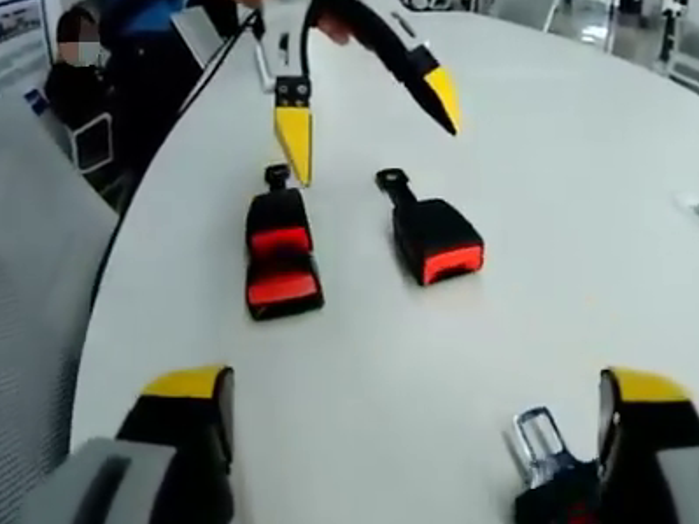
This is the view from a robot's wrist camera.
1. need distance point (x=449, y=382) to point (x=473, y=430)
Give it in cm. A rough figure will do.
roughly 3 cm
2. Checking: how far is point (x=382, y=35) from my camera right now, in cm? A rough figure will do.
roughly 22 cm
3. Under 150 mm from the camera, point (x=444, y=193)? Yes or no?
no
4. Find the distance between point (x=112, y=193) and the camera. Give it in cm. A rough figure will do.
roughly 160 cm
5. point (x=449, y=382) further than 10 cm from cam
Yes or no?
yes
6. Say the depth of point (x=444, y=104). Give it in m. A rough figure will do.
roughly 0.22 m
